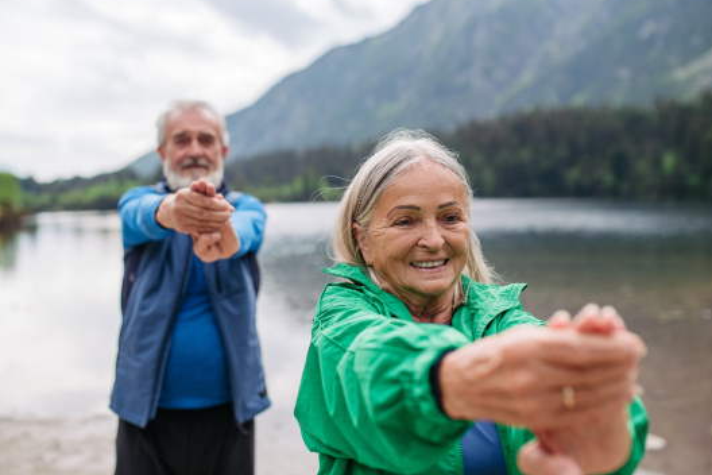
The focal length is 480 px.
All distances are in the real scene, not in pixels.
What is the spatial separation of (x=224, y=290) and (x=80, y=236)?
59.5 meters

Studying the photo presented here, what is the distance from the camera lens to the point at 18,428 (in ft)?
25.4

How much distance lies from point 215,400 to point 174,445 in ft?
1.30

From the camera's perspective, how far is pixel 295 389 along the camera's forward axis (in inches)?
387

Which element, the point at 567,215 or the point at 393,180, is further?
the point at 567,215

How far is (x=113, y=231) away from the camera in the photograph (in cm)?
6145

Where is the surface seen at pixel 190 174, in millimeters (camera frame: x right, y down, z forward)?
(-1294, -492, 3736)

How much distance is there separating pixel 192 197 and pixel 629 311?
16.8 meters

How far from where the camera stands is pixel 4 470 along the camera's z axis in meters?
6.28

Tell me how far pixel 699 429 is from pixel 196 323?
803cm

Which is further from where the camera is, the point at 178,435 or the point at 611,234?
the point at 611,234

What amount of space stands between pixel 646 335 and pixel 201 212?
45.8ft

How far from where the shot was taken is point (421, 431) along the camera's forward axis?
1163 mm

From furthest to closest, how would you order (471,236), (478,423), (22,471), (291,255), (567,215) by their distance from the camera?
(567,215) → (291,255) → (22,471) → (471,236) → (478,423)

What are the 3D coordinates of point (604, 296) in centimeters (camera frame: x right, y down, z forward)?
(950, 224, 1816)

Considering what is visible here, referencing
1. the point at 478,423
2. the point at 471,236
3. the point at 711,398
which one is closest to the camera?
the point at 478,423

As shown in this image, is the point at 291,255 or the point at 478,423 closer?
the point at 478,423

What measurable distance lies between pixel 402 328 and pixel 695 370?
39.0ft

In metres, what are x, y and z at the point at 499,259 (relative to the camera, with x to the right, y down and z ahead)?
(8.23, 1.27, 27.27)

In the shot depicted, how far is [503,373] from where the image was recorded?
0.96 meters

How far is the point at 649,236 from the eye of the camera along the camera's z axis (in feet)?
115

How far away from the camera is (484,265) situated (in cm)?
273

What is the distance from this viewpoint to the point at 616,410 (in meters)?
1.01
